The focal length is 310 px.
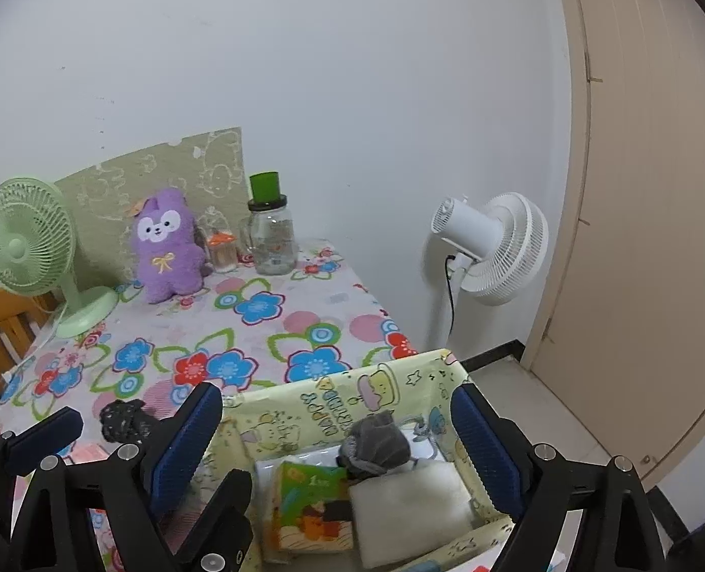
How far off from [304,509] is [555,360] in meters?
1.32

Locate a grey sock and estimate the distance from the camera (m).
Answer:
[379, 443], 0.218 m

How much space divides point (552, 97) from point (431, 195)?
0.62m

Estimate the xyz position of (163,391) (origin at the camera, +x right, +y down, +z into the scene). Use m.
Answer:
(-0.238, 0.132, 0.327)

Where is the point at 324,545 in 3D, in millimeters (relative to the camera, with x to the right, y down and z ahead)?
(-16, 177, 158)

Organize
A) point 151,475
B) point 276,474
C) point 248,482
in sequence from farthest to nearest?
point 276,474 > point 248,482 > point 151,475

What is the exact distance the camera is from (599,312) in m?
0.86

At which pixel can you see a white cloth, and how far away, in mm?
(409, 512), 184 mm

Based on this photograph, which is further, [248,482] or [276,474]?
[276,474]

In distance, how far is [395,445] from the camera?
221 millimetres

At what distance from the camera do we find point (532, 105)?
2.453 feet

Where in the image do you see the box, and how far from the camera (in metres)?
(318,400), 0.224 metres

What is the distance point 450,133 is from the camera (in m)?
0.72

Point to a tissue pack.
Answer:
(308, 506)

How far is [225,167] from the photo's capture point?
585 millimetres

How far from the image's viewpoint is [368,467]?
0.707 feet

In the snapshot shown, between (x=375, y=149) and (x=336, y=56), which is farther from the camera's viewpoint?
(x=375, y=149)

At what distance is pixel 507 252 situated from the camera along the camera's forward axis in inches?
25.12

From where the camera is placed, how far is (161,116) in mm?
479

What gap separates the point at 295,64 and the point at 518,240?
1.989ft

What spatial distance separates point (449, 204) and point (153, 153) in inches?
25.72
